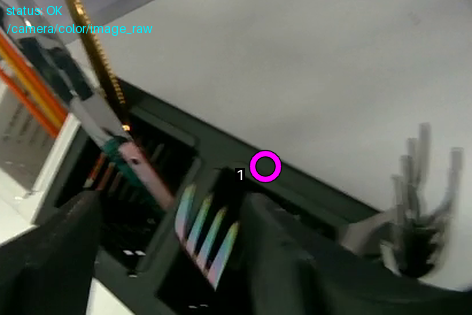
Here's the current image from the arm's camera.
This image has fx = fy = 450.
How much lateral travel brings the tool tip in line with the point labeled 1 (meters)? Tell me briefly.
0.046 m to the right or so.
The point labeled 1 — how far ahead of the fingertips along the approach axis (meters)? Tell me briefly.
About 0.051 m.
